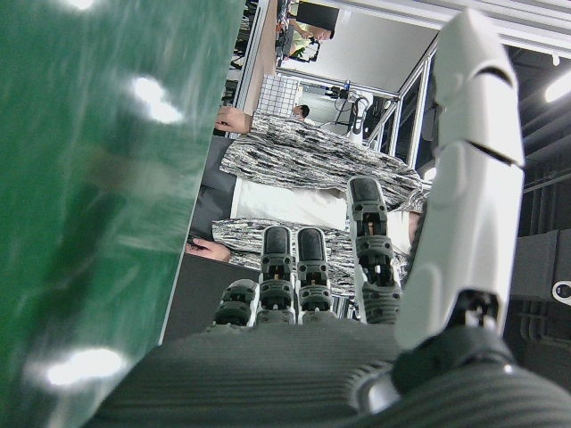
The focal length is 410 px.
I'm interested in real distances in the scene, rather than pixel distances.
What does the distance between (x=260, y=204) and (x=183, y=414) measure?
1.235 metres

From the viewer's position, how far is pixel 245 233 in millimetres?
1326

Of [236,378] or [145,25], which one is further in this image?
[145,25]

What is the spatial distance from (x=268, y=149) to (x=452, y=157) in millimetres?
1259

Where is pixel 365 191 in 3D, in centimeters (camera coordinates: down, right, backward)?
(-1.6, 4.8, -25.2)

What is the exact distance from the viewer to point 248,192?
1322 mm

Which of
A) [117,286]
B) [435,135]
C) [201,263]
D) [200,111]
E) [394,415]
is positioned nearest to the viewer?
[394,415]

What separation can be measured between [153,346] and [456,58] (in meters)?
0.190

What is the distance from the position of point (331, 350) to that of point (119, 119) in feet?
0.297

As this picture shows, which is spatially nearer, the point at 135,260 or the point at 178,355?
the point at 178,355

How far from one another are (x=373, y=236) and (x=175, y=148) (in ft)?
0.350

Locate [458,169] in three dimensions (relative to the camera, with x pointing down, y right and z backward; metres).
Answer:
(-0.010, 0.038, -0.092)

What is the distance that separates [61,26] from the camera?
10.0cm

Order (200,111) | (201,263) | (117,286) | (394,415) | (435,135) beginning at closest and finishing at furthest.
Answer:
(394,415)
(435,135)
(117,286)
(200,111)
(201,263)

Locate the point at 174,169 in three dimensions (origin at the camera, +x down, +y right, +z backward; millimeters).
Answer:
(-22, -51, -189)

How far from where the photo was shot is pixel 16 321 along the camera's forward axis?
0.334ft

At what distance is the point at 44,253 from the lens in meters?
0.104

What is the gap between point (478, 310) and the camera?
3.54 inches

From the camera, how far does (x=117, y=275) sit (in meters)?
0.150

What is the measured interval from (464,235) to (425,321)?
21 mm

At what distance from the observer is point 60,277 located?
11.2 cm

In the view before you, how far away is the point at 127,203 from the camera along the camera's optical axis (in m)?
0.144

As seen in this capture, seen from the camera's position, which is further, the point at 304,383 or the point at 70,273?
the point at 70,273
